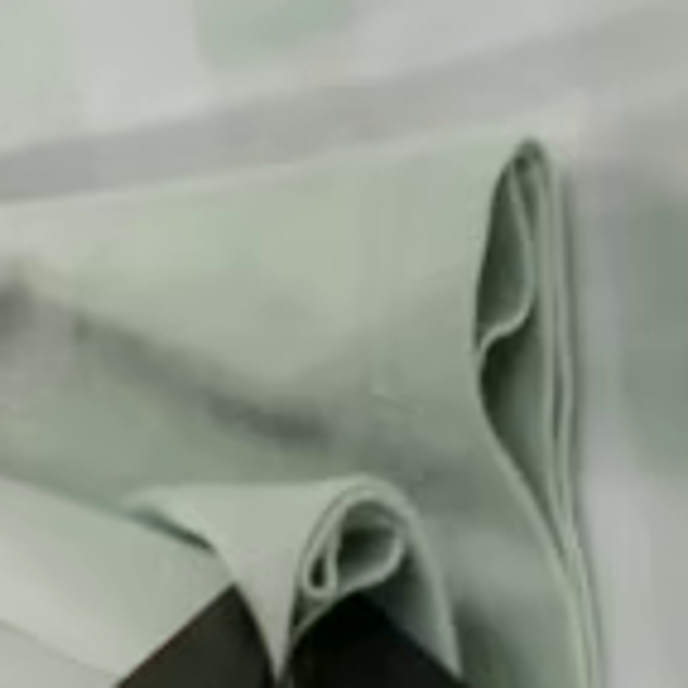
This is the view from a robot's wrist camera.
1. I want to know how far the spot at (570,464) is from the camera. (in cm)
19.4 centimeters
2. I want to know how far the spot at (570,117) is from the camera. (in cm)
18.0 centimeters
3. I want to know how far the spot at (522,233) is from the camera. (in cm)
18.3 centimeters
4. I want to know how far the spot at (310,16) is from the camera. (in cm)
20.8 centimeters
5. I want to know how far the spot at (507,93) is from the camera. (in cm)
18.5 centimeters
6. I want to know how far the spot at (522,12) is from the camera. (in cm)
18.0 centimeters
